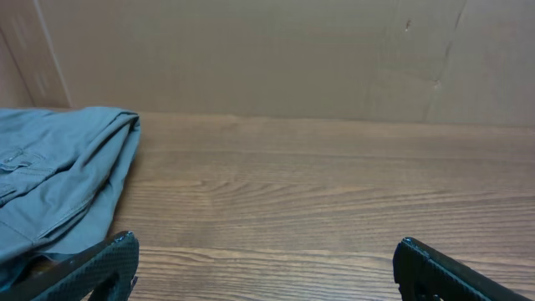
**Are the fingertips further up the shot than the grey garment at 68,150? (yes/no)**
No

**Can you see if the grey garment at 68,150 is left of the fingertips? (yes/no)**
Yes

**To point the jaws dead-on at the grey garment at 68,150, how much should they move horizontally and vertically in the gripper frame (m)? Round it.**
Left 0.24 m, then down 0.07 m

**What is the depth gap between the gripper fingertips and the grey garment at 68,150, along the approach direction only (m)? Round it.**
0.22 m

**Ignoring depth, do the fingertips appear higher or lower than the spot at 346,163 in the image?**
Lower

